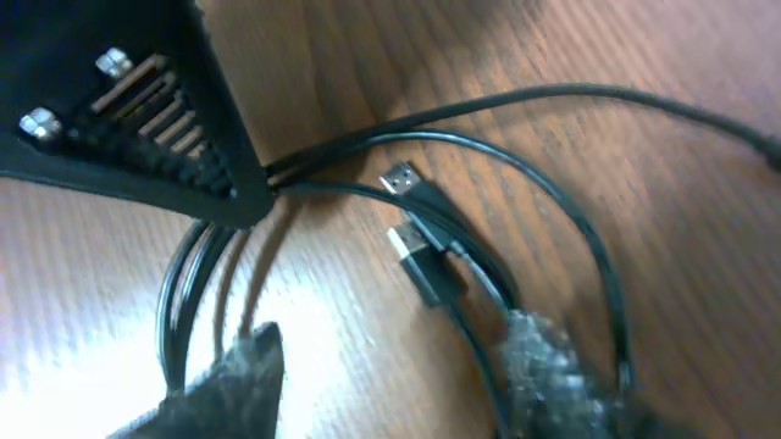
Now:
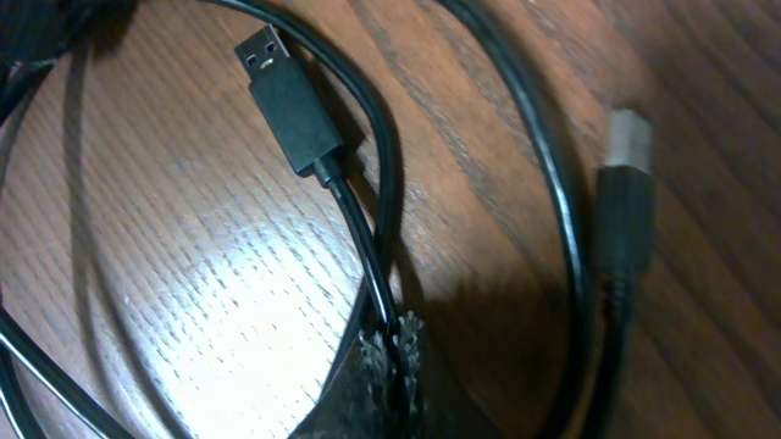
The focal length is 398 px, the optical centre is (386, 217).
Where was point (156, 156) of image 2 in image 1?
[276, 221]
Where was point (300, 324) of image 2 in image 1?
[345, 359]
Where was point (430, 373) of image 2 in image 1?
on the gripper
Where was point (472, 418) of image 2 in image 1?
on the gripper
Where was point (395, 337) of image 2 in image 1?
on the gripper
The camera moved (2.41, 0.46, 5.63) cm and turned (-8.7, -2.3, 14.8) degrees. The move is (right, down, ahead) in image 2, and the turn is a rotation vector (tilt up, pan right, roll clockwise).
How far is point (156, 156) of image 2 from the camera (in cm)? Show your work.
In image 1: (276, 221)
Lens distortion: small
With the camera's turn undone = (276, 221) rotated by (8.7, 2.3, -14.8) degrees = (289, 187)
Shift in x = 289 - 156 = 133 px
Pixels from centre = 289 - 386 = -97 px
Depth = (focal length * move right - pixels from centre * move ahead) / shift = (398 * 2.41 - (-97) * 5.63) / 133 = (959.18 - (-546.11)) / 133 = 1505.29 / 133 = 11.3 cm
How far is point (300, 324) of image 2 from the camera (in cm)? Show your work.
In image 1: (345, 359)
Lens distortion: small
With the camera's turn undone = (345, 359) rotated by (8.7, 2.3, -14.8) degrees = (391, 298)
Shift in x = 391 - 300 = 91 px
Pixels from centre = 391 - 386 = 5 px
Depth = (focal length * move right - pixels from centre * move ahead) / shift = (398 * 2.41 - 5 * 5.63) / 91 = (959.18 - 28.15) / 91 = 931.03 / 91 = 10.2 cm
